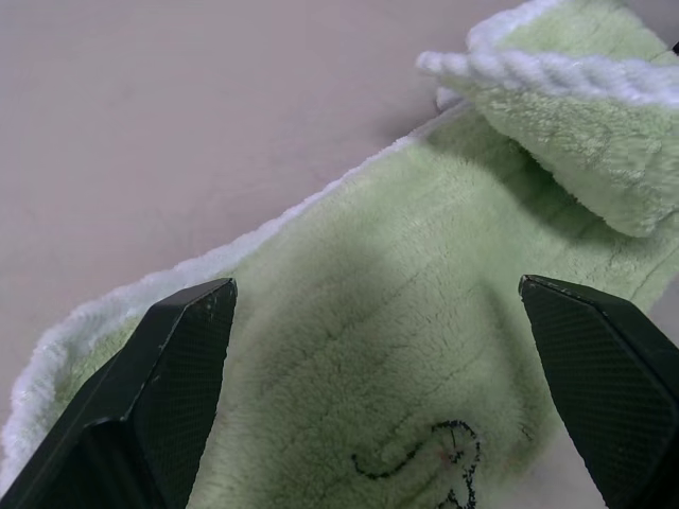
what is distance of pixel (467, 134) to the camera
It's 5.7 in away.
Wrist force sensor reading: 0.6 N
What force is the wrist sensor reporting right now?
The wrist force sensor reads 0.6 N.
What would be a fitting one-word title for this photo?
Towel
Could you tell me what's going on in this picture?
A fluffy light green cloth with white edging lies partly folded over on a plain pale surface, with two dark gripper fingers reaching in from the lower edges.
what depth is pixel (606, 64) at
Its depth is about 4.1 in.
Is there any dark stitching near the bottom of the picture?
Yes, there is.
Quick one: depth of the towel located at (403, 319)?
Around 4.5 in.
